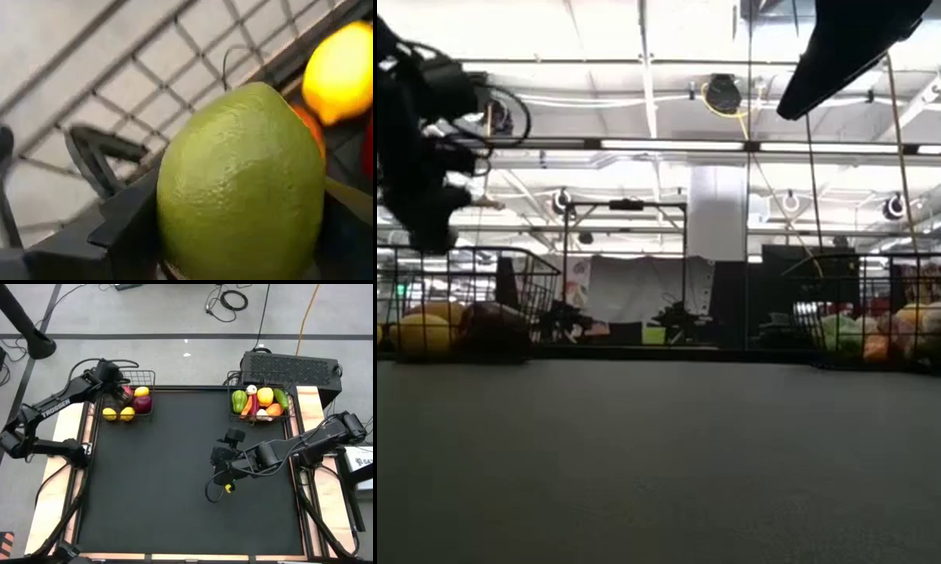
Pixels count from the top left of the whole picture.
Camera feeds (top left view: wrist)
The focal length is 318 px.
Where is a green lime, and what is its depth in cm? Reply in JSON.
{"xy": [241, 189], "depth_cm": 7.3}
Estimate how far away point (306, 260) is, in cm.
8.1
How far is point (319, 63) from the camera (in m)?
0.204
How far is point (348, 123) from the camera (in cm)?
22.8
